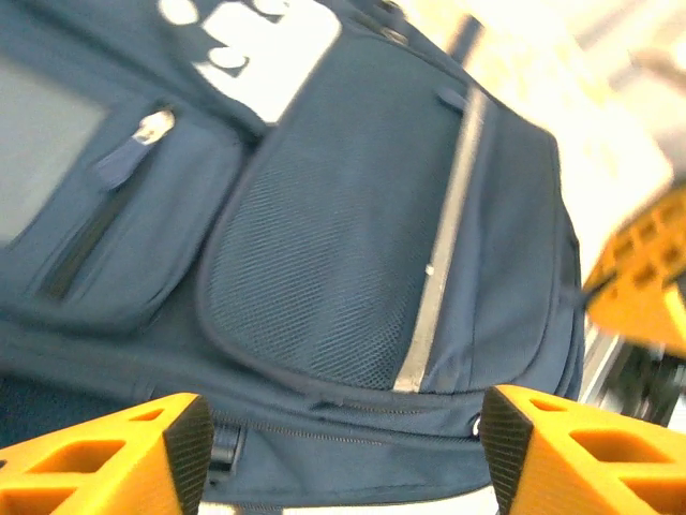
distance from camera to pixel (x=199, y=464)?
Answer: 8.9 cm
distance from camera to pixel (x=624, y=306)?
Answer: 17.4 cm
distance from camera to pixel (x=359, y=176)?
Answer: 23.1 cm
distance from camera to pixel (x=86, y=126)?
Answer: 18.7 cm
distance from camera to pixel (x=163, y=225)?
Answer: 17.8 cm
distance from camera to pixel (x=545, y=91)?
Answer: 48.0 cm
